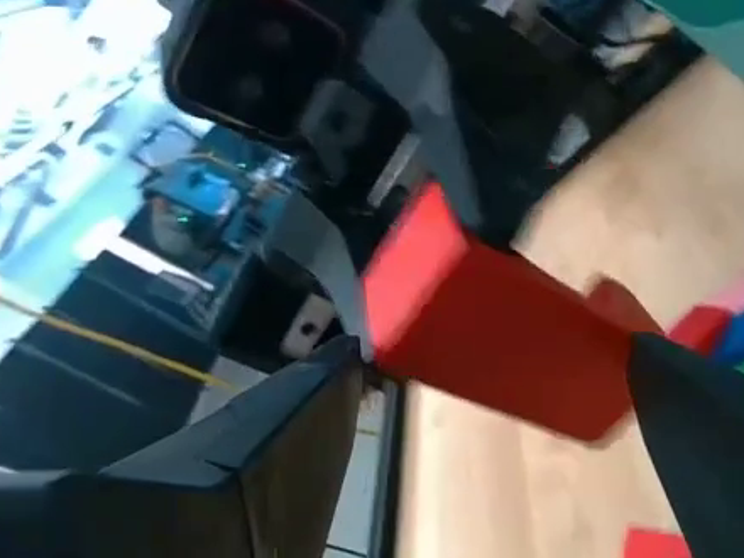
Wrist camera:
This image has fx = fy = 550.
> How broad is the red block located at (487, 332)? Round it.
3 cm
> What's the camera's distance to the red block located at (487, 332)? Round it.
10 cm
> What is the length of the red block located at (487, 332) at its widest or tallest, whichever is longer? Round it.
7 cm
